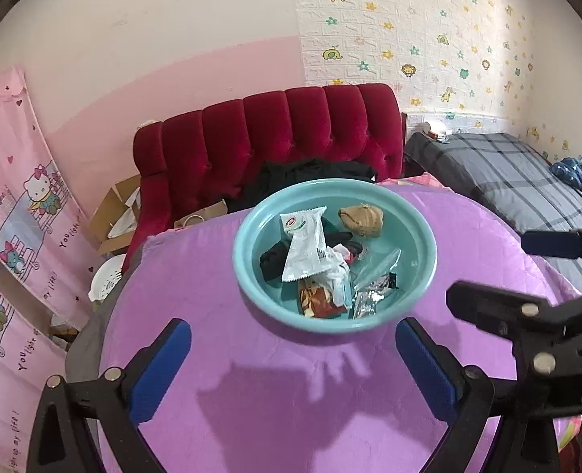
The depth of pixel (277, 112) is 83.3 cm.
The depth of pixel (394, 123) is 90.1 cm.
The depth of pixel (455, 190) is 83.2 cm.
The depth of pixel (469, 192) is 76.7 cm.
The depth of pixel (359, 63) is 83.4 cm.
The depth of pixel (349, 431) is 19.1 cm.
